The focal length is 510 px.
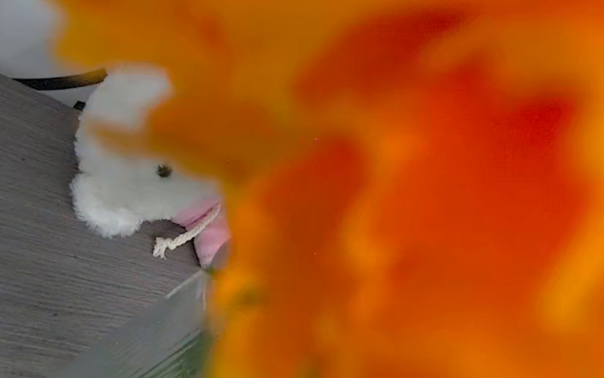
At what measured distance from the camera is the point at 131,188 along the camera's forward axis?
377 mm

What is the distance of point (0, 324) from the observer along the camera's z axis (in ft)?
0.954

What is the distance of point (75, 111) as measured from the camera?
44.0cm

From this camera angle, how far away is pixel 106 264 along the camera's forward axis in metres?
0.376

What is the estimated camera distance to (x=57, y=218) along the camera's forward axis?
1.197 ft

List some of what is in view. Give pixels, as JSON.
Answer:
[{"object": "orange bloom", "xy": [559, 228]}]

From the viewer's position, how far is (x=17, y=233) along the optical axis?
0.334m

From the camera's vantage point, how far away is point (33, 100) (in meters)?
0.410
